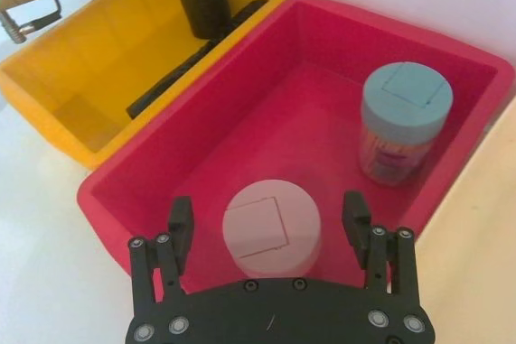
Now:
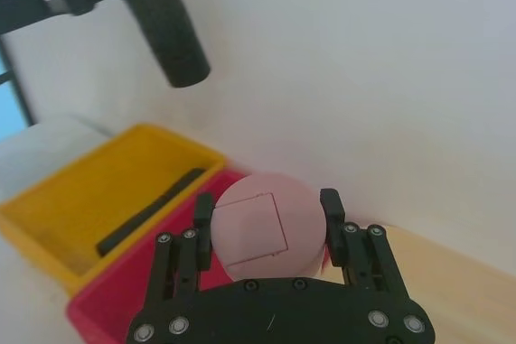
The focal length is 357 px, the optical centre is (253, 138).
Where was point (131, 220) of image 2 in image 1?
[168, 76]
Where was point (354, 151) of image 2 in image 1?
out of view
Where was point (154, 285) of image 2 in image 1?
on the gripper
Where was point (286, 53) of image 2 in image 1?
out of view
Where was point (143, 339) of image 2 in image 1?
on the gripper
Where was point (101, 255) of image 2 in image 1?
[135, 122]
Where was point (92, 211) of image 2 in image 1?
[129, 70]
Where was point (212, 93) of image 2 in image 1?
out of view
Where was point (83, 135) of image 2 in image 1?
out of view
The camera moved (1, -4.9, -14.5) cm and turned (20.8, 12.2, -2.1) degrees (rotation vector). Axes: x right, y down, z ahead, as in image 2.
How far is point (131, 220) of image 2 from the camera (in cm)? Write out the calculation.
Match in image 1: (168, 76)
Lens distortion: small
Corrected for the turn = (168, 76) rotated by (-20.8, -12.2, 2.1) degrees = (81, 203)
Shift in x = 81 − 131 = -50 px
Pixels from centre = 81 − 253 = -172 px
Depth = (focal length × move right − pixels from centre × move ahead) ÷ shift = (357 × 1 − (-172) × (-14.5)) ÷ (-50) = (357 − 2494) ÷ (-50) = -2137 ÷ (-50) = 42.7 cm
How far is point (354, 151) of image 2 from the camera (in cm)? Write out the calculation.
Match in image 1: out of view, so can't triangulate
Depth ≈ 37.5 cm
